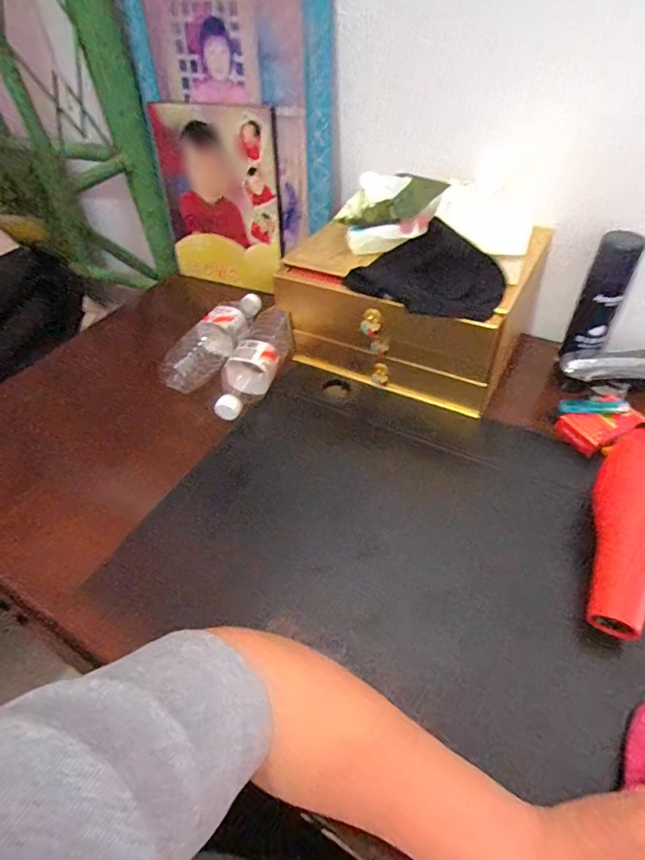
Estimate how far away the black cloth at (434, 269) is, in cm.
53.6
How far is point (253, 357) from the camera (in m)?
0.664
